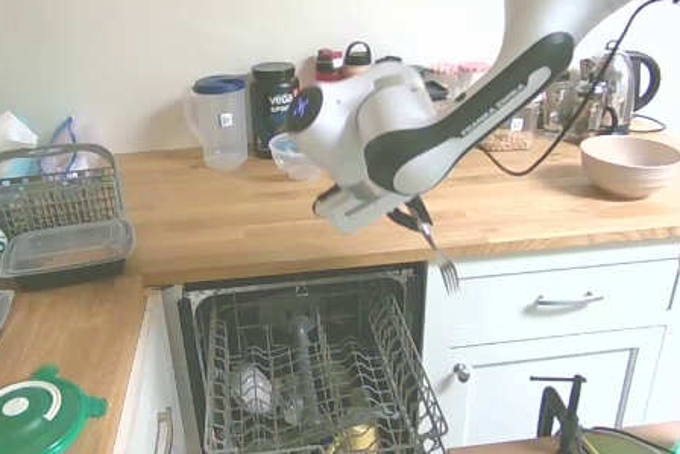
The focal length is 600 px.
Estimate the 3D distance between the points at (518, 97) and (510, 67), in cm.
3.7
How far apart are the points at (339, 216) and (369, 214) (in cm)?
4.8
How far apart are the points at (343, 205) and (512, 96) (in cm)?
31.5
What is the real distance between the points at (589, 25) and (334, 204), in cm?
40.6
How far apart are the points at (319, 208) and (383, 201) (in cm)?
9.6
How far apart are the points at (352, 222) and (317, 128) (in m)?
0.23
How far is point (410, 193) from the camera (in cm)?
70.7
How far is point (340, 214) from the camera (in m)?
0.90
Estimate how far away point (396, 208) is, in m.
0.92
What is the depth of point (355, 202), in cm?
88.4
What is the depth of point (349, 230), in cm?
92.9
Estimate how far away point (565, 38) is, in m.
0.61
